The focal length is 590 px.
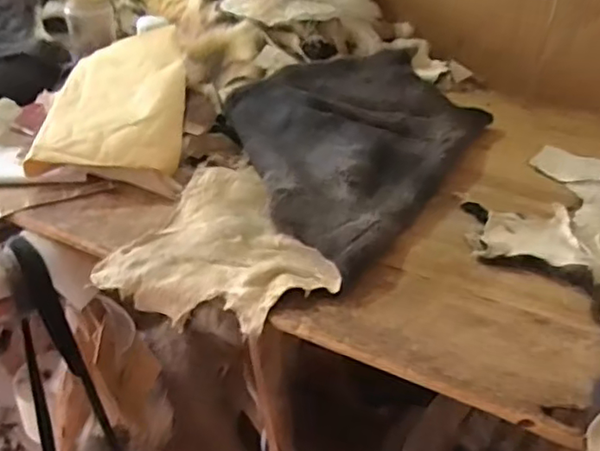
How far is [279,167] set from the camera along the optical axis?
2.475 ft

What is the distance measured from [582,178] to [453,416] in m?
0.677

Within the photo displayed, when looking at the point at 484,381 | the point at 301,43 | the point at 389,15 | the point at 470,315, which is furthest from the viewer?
the point at 389,15

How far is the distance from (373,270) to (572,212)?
0.295m

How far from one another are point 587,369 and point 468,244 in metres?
0.203

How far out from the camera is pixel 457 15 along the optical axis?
105.6cm

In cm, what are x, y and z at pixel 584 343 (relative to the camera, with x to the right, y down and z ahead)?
(28.4, 11.8, 58.8)

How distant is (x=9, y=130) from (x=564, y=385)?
0.805 meters

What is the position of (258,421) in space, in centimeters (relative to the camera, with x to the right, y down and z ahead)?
(-7.5, 35.0, 105.2)

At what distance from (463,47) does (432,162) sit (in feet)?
1.311

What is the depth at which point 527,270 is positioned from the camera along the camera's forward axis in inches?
26.32

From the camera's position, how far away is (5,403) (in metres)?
1.495

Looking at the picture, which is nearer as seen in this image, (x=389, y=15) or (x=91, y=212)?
(x=91, y=212)

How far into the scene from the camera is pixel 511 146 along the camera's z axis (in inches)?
35.93

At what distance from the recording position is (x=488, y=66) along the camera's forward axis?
1.079 meters

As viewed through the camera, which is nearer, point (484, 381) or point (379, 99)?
point (484, 381)

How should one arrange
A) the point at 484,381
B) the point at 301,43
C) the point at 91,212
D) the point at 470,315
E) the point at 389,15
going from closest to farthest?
1. the point at 484,381
2. the point at 470,315
3. the point at 91,212
4. the point at 301,43
5. the point at 389,15

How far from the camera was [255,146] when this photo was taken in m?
0.795

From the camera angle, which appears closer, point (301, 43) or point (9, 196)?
point (9, 196)

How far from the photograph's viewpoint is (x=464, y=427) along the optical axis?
1.313 metres

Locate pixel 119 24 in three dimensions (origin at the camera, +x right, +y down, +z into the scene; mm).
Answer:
(-347, -387, 1130)

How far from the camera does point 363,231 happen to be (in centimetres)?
66.7

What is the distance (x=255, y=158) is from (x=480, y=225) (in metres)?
0.307
